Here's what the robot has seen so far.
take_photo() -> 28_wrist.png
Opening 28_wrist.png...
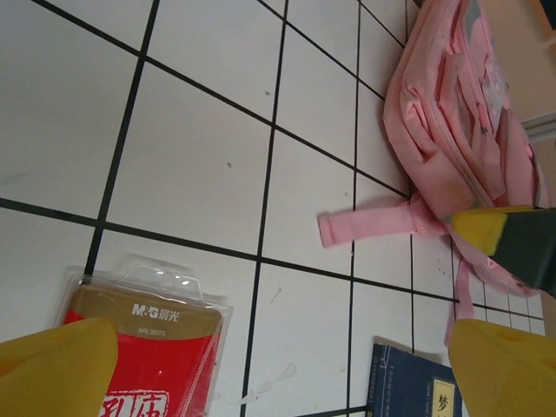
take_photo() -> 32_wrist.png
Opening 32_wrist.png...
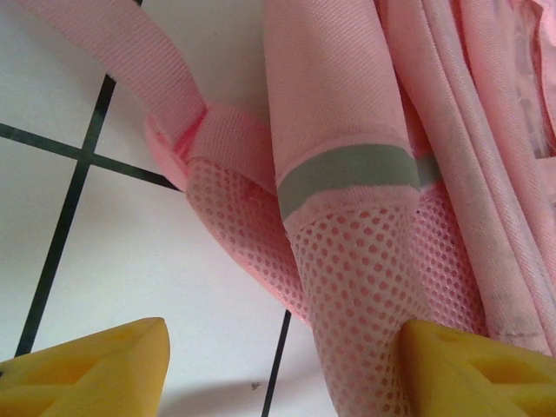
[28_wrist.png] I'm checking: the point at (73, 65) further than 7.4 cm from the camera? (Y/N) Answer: Y
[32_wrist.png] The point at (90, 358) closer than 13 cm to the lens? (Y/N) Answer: Y
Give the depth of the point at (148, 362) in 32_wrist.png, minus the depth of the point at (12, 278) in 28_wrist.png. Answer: -6.2 cm
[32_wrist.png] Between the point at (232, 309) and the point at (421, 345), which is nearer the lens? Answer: The point at (421, 345)
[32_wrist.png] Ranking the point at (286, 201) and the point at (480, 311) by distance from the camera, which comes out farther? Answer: The point at (480, 311)
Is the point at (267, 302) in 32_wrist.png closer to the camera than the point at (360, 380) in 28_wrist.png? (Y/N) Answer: Y
